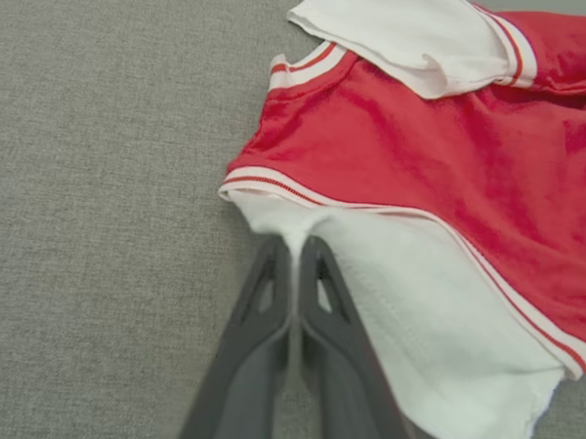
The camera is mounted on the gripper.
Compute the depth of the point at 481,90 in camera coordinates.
28.5 cm
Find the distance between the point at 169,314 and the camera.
17.6 cm
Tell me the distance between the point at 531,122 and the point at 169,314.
21.0 cm
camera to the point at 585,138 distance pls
27.9 cm
